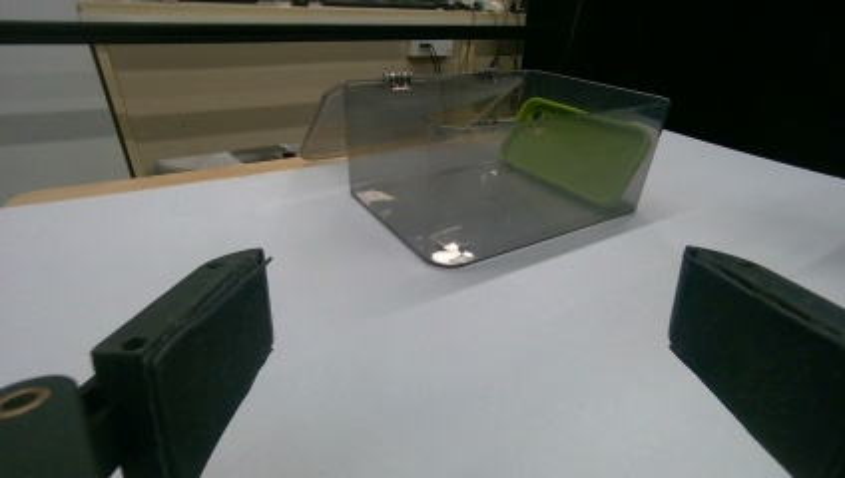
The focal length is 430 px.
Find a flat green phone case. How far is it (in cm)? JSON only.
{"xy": [576, 152], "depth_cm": 31.0}
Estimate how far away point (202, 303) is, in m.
0.070
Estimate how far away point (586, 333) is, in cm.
24.4
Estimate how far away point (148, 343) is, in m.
0.058
